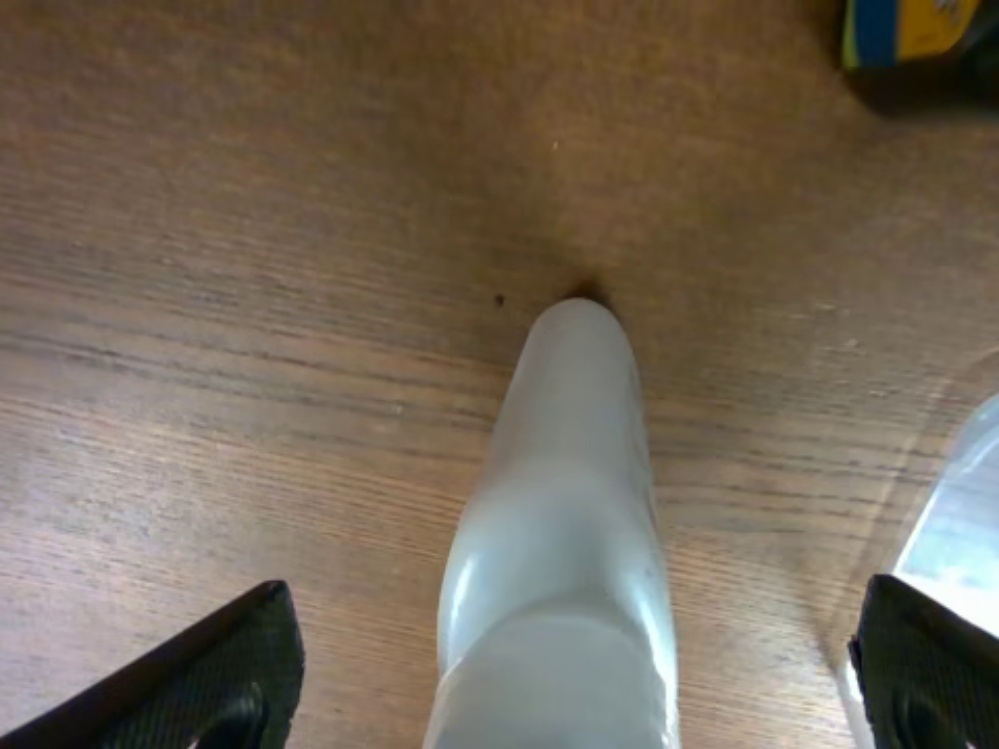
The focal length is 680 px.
Question: How much approach distance remains between the fingertips and the dark bottle at column 991, row 59?
Answer: Around 1.3 in forward.

Question: Based on the hand-eye camera, up or down to aim at the dark bottle at column 991, row 59?
Answer: Up, in the camera frame.

Question: to reach the dark bottle at column 991, row 59 do the jaws go right? Reply YES or NO.
Answer: YES

Question: So how far away from us is the white bottle at column 556, row 633 in this picture?
Answer: That's 2.9 in.

